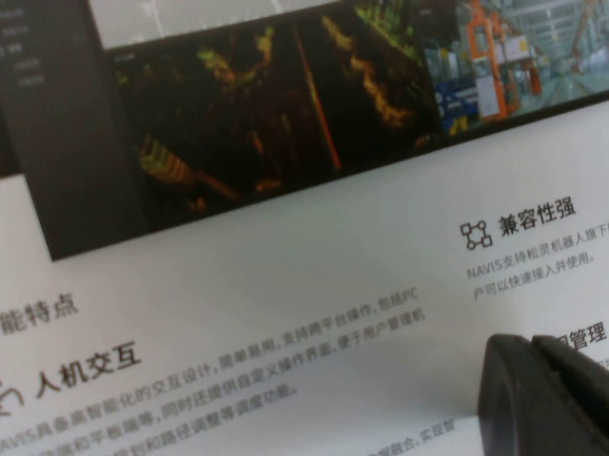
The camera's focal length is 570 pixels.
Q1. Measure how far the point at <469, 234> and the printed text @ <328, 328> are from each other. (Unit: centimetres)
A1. 3.6 centimetres

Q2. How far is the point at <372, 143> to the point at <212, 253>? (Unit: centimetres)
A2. 3.9 centimetres

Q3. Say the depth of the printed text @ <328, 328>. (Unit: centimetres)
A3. 11.3 centimetres

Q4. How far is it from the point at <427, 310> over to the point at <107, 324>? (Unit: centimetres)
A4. 6.2 centimetres

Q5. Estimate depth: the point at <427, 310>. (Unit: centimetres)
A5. 11.8 centimetres

